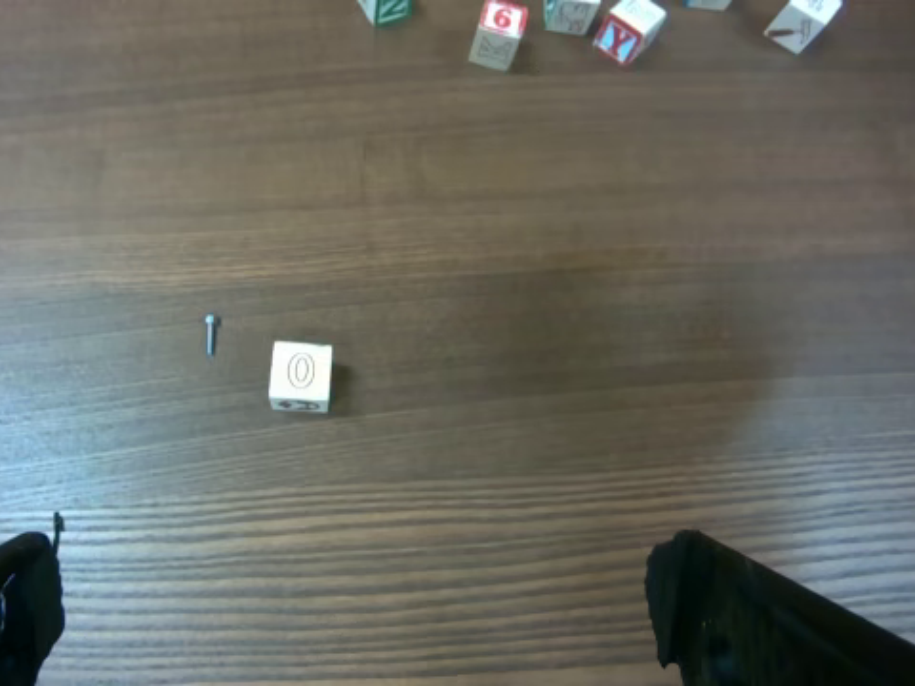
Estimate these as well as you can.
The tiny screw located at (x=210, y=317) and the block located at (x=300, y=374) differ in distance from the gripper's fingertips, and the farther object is the tiny screw.
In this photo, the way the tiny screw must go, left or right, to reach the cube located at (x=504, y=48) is right.
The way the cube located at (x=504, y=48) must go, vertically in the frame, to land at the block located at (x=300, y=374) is down.
